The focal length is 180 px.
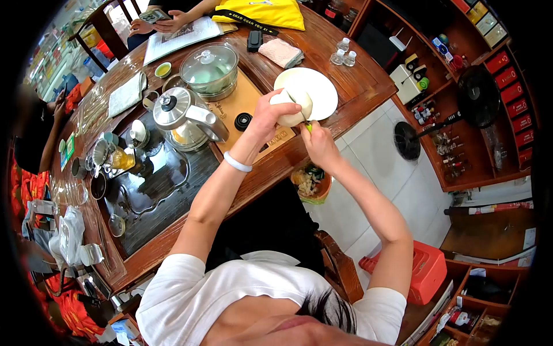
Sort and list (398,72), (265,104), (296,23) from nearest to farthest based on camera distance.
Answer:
(265,104)
(296,23)
(398,72)

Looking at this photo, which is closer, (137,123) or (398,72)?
(137,123)

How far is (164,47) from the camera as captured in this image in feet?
1.42

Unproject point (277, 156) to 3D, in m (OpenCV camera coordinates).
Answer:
(0.006, -0.040, 0.435)

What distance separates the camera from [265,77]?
0.47 metres

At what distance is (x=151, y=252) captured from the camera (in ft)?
1.13

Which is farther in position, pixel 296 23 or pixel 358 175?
pixel 296 23

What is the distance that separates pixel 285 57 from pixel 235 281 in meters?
0.58

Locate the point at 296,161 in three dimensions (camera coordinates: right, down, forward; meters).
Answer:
(0.053, -0.027, 0.440)

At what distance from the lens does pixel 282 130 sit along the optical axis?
0.48 metres

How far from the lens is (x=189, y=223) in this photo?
29.8cm

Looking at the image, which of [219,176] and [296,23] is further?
[296,23]

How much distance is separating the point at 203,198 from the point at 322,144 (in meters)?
0.25

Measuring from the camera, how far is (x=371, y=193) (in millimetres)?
290

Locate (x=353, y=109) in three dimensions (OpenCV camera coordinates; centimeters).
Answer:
(23.7, -19.1, 47.6)

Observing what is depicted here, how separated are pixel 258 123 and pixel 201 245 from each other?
234 mm

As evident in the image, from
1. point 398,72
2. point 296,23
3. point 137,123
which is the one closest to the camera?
point 137,123

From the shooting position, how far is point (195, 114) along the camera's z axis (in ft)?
1.07

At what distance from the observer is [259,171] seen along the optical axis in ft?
1.38

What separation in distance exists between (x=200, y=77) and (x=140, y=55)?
375 mm

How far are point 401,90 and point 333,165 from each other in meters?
1.43

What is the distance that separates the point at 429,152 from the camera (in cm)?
114.8

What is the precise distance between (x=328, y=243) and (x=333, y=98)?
1.332 ft
